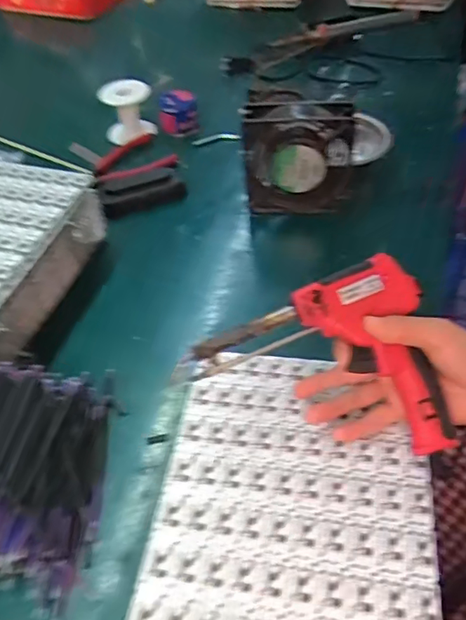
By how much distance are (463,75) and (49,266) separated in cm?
77.6

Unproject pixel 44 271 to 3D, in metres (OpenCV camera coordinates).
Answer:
(-0.189, -0.039, 0.530)

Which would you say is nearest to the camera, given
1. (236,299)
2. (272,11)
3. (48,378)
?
(48,378)

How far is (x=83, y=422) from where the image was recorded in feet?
1.47

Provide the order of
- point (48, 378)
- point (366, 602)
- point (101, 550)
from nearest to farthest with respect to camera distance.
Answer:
point (366, 602) < point (101, 550) < point (48, 378)

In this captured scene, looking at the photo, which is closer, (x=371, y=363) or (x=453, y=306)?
(x=371, y=363)

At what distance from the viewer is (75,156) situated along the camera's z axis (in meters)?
0.72

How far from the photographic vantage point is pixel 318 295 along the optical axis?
399 mm

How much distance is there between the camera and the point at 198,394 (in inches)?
18.36

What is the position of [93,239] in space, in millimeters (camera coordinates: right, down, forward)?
(-148, -75, 564)

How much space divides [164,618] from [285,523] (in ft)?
0.34

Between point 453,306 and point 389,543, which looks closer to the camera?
point 389,543

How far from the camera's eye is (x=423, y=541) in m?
0.37

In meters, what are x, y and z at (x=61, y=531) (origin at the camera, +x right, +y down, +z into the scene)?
(-0.124, 0.160, 0.386)

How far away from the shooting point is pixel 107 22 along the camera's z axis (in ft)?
3.39

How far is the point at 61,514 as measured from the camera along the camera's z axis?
394 mm

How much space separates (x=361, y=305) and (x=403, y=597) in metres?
0.20

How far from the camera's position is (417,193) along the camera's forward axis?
2.156 feet

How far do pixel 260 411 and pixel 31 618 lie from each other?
219 millimetres

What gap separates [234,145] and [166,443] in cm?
45.2

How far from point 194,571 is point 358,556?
4.48 inches

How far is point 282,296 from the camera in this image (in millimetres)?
565
